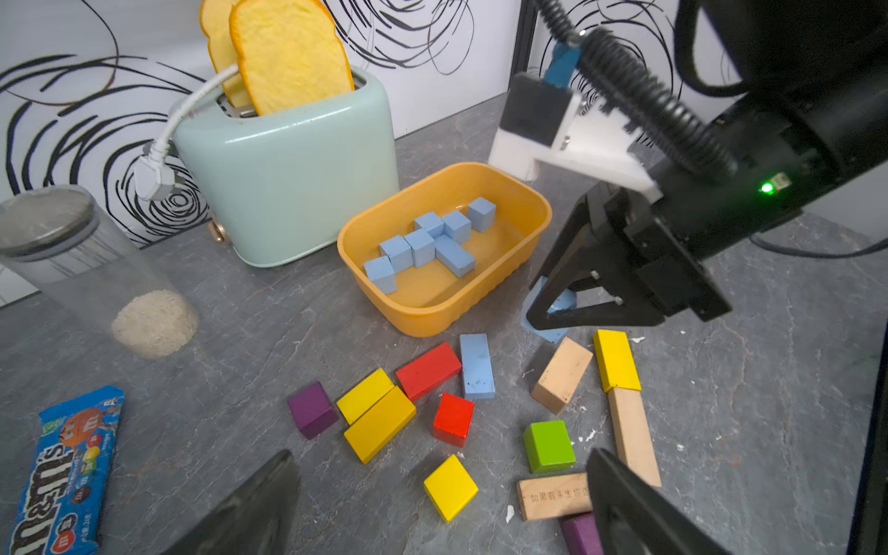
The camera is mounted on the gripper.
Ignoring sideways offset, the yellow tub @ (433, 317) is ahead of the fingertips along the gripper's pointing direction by 18.5 centimeters.
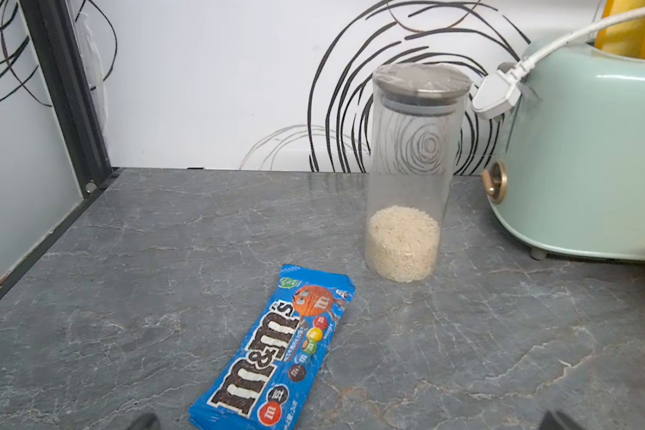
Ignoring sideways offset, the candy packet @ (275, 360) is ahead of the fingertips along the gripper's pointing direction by 11.9 centimeters.
